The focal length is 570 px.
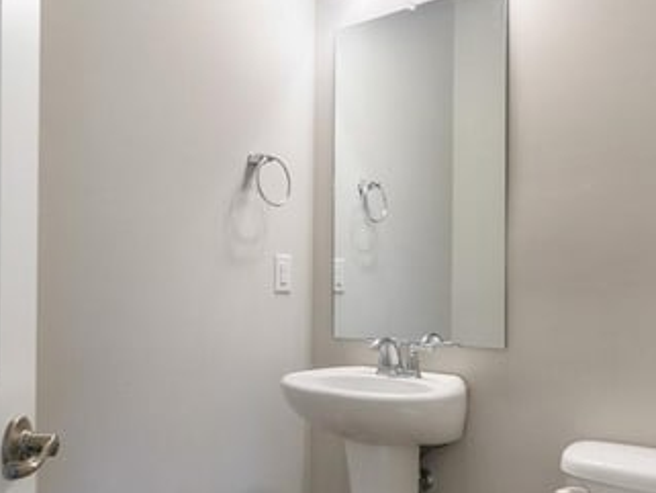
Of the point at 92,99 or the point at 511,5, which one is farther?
the point at 511,5

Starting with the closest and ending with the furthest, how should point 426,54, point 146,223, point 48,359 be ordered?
1. point 48,359
2. point 146,223
3. point 426,54

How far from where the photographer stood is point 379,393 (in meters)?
1.56

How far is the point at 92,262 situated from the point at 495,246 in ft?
3.56

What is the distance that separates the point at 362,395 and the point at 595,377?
0.60 metres

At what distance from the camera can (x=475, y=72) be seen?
5.75ft

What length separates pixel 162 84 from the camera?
1.57 metres

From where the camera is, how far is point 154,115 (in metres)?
1.54

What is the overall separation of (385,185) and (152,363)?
0.94 metres

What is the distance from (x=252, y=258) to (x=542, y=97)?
956 mm

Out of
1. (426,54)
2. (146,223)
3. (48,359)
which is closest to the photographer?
(48,359)

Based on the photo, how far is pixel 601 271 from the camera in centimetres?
148

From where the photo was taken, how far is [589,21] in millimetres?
1560

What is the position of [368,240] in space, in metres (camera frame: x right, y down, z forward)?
(0.14, -0.01, 1.95)

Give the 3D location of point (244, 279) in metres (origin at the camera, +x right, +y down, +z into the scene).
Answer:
(-0.26, 0.11, 1.78)

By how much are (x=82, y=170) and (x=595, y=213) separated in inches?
50.2

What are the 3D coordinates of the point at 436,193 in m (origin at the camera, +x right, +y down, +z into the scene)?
(0.33, -0.16, 1.81)

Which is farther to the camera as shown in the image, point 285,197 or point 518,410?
point 285,197

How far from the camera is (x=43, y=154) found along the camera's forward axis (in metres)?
1.26

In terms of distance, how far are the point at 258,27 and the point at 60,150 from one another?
0.84 meters

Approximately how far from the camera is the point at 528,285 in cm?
159

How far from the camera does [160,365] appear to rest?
1510 millimetres

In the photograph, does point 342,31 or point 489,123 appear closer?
point 489,123
